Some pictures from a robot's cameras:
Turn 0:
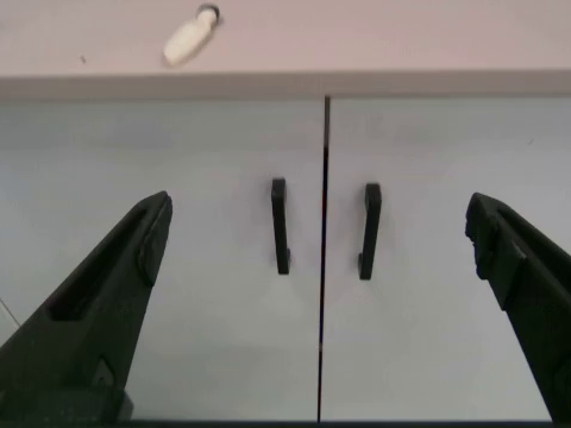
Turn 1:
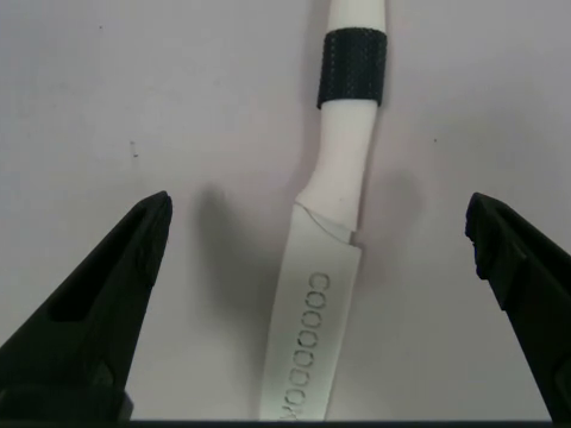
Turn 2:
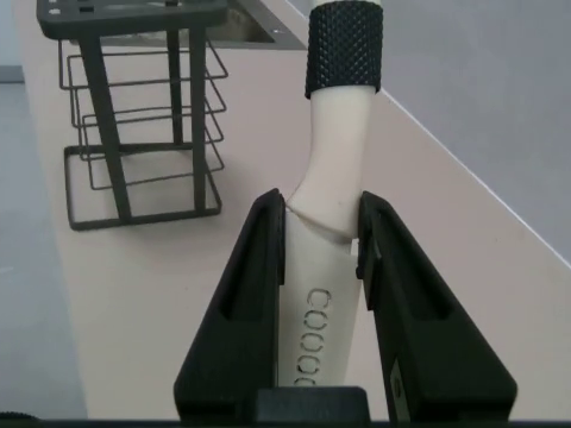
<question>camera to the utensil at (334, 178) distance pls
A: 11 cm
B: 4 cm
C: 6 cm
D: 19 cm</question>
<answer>A</answer>
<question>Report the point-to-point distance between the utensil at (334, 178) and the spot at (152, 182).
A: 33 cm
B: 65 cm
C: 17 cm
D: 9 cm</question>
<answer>A</answer>
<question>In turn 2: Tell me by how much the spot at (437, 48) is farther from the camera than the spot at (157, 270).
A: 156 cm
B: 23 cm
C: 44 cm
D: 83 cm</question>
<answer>B</answer>
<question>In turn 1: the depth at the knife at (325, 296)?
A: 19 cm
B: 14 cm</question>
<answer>B</answer>
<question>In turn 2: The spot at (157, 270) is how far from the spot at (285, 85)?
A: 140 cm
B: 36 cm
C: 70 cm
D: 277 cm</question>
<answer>B</answer>
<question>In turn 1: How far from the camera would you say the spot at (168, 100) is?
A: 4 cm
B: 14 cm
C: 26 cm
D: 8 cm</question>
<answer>B</answer>
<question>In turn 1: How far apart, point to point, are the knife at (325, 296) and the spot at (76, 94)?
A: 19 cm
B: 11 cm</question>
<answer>B</answer>
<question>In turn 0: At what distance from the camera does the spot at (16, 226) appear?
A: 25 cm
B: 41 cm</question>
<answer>B</answer>
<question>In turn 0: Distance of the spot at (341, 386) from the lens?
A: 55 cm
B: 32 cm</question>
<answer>A</answer>
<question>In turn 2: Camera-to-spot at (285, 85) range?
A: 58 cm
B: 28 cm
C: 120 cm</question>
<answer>A</answer>
